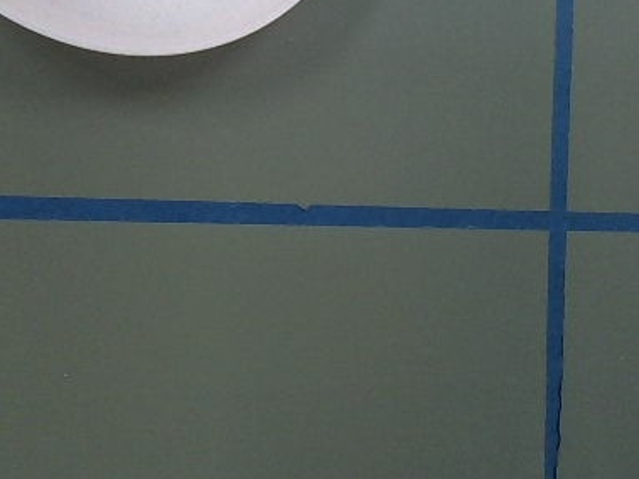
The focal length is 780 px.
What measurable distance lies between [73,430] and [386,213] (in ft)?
0.558

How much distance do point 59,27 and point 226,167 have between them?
91 mm

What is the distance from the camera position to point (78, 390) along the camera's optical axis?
34.5 centimetres

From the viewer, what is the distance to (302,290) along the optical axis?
0.367 meters

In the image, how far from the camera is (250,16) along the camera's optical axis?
333 millimetres

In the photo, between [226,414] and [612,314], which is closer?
[226,414]

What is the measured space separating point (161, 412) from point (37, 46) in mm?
167

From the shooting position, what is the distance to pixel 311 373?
36.9 centimetres

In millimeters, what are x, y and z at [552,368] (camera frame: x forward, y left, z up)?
(400, -119, -66)

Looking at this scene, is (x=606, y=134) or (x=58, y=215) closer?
(x=58, y=215)

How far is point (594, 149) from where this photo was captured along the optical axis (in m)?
0.401

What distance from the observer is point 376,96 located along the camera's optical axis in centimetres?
37.1

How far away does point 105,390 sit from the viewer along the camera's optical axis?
347 mm

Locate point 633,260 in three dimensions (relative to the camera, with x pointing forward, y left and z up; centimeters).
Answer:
(40.9, -16.6, -1.1)

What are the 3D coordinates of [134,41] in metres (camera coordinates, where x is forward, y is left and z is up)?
(0.321, 0.076, 0.081)

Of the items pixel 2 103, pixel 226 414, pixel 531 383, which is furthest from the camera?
pixel 531 383

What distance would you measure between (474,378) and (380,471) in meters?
0.064

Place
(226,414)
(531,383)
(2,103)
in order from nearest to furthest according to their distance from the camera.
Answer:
1. (2,103)
2. (226,414)
3. (531,383)

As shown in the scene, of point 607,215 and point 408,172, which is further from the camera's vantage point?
point 607,215

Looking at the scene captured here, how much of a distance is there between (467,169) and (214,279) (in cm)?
13.4

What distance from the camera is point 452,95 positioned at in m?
0.380

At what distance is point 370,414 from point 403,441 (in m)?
0.022

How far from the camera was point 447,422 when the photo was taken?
0.387 metres
